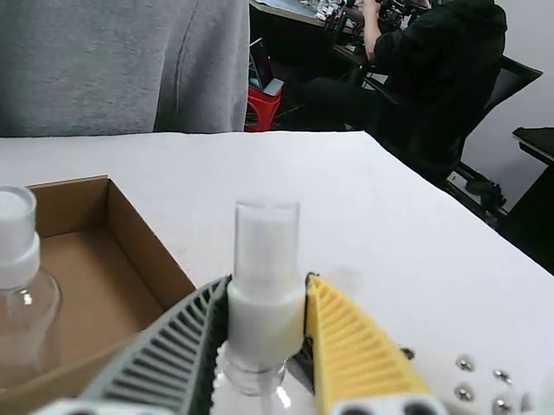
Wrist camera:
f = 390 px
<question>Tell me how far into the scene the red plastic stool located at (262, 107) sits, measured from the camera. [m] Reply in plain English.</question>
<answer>About 1.942 metres.</answer>
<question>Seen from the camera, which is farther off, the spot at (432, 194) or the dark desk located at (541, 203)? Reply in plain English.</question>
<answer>The dark desk located at (541, 203) is farther.</answer>
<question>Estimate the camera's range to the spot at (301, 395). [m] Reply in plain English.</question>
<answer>Roughly 0.273 metres.</answer>
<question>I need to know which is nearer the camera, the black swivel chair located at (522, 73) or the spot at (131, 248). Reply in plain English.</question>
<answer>That's the spot at (131, 248).</answer>
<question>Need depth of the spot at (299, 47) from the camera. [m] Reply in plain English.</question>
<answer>About 2.386 metres from the camera.</answer>
